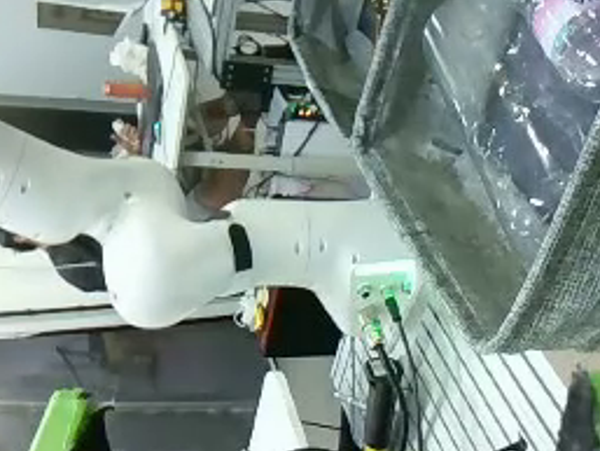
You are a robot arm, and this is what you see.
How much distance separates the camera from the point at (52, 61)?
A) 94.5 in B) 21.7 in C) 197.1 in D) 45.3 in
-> C
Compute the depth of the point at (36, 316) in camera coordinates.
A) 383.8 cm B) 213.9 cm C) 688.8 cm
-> A
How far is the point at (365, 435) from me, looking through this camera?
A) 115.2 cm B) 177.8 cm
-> A
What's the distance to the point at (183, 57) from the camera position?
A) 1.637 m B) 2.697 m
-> B
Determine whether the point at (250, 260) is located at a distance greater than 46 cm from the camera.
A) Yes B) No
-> A
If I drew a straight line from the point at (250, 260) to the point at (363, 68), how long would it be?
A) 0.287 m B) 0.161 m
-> A
